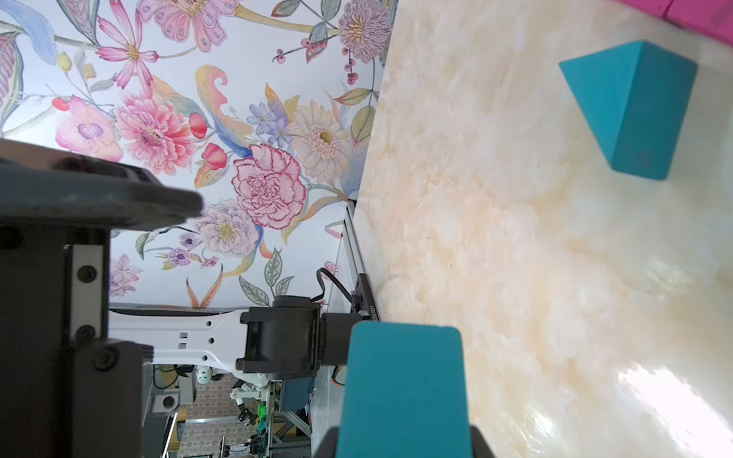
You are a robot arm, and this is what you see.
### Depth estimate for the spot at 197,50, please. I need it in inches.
22.8

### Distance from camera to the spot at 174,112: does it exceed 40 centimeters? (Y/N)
Y.

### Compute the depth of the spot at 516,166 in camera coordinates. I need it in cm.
21.1

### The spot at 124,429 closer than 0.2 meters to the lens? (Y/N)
Y.

